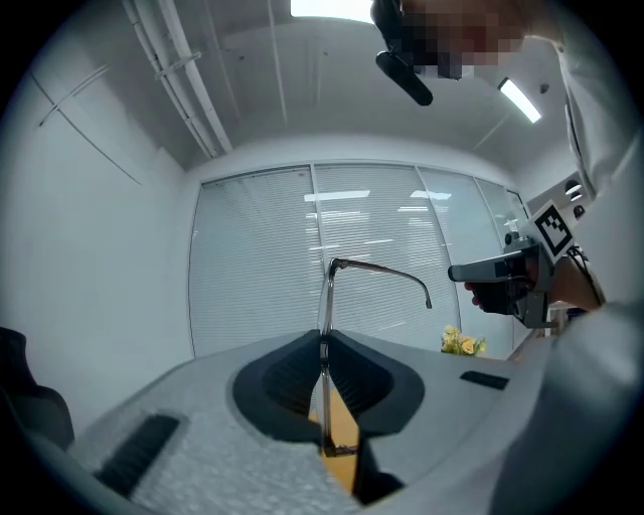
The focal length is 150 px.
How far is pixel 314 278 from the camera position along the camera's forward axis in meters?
1.012

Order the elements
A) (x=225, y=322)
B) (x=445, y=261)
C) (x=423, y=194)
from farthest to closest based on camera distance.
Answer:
(x=423, y=194) → (x=445, y=261) → (x=225, y=322)

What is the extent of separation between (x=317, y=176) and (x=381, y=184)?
566 mm

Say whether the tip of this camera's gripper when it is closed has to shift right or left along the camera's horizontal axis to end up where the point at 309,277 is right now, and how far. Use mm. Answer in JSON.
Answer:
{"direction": "left", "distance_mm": 98}

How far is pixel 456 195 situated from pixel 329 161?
140.3 cm

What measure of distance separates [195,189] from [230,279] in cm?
95.8

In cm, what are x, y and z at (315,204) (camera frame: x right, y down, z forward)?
(-5.6, -40.5, 113.4)

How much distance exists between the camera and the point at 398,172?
1265mm

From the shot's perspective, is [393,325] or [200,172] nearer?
[393,325]

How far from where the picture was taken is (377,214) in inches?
44.89

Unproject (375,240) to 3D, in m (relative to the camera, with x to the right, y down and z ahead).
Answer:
(0.394, -0.120, 1.088)

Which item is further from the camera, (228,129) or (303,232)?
(228,129)

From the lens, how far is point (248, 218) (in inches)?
42.63

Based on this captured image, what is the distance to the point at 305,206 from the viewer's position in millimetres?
1128

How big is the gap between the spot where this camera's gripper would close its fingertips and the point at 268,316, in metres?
0.969

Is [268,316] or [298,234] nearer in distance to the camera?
[268,316]

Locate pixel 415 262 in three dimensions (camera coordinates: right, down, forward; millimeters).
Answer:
(715, 39, 1071)

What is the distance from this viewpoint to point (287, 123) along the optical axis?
4.409 ft

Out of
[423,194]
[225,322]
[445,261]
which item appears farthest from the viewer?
[423,194]

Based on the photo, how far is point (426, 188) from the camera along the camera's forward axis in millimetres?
1240

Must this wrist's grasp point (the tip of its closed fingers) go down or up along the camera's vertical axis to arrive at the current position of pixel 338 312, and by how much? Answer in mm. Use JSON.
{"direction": "down", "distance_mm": 313}

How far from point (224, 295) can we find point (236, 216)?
602mm

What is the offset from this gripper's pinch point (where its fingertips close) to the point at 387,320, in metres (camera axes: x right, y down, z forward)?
(0.446, 0.389, 0.856)

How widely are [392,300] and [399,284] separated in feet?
0.427

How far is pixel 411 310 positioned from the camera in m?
0.987

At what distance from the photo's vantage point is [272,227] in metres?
1.076

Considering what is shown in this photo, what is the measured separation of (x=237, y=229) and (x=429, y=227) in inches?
61.72
